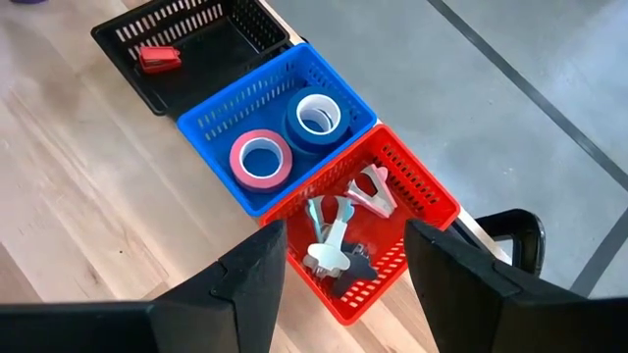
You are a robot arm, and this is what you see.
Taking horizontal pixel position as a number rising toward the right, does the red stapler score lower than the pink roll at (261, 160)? yes
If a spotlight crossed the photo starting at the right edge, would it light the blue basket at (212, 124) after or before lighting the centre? after
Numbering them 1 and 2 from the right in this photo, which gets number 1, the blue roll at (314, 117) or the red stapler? the blue roll
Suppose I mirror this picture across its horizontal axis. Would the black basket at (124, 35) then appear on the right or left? left
